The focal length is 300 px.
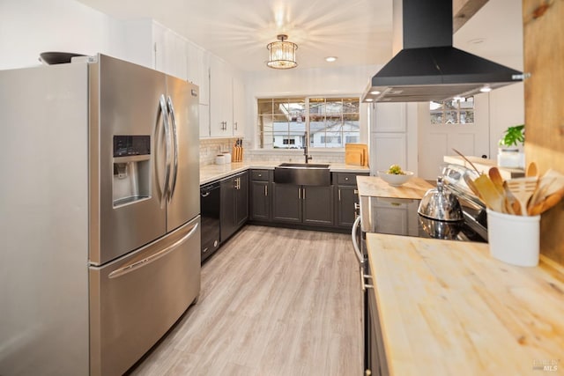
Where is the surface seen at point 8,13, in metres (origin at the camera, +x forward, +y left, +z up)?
(1.82, 1.69, 1.08)

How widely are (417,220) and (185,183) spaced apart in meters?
1.49

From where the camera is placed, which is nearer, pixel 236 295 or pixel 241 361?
pixel 241 361

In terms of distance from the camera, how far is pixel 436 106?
473 centimetres

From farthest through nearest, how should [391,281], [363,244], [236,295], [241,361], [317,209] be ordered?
[317,209]
[236,295]
[241,361]
[363,244]
[391,281]

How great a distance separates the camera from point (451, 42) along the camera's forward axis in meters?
1.75

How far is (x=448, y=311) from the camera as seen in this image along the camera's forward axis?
70cm

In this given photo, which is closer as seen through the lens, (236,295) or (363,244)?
(363,244)

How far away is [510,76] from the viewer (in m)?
1.29

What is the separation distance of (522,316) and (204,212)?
2656 millimetres

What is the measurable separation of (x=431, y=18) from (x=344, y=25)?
1.27 m

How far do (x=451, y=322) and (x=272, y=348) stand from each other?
1461 mm

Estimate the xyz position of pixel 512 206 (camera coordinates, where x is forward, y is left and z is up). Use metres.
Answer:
(0.97, -0.75, -0.06)

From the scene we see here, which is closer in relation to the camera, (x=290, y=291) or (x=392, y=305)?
(x=392, y=305)

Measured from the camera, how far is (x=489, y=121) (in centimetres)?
454

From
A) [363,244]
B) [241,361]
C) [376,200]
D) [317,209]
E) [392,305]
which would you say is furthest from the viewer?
[317,209]

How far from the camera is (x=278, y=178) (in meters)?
4.19

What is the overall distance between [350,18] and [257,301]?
8.59ft

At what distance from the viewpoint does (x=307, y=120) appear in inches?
190

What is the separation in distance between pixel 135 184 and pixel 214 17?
5.98ft

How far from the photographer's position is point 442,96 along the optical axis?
1.99 meters

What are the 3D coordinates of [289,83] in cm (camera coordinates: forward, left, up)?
(470, -12, 167)

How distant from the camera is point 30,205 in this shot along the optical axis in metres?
1.46
